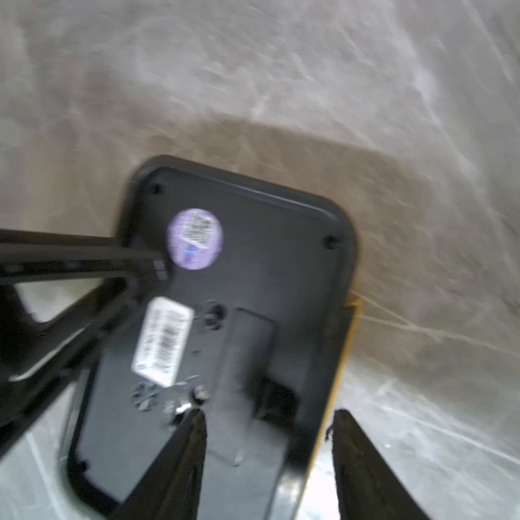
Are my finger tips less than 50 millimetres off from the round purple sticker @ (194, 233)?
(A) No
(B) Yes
(A)
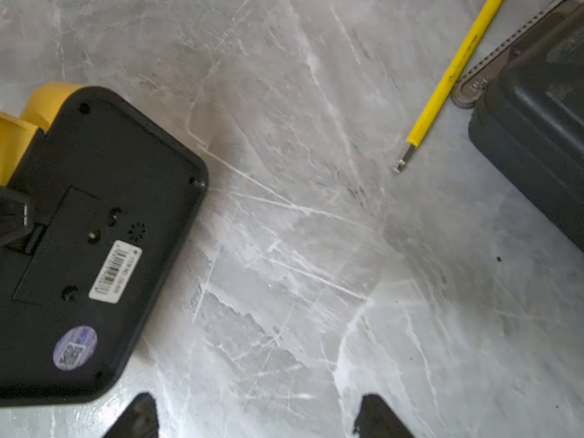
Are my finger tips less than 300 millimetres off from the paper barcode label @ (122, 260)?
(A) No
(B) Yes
(B)
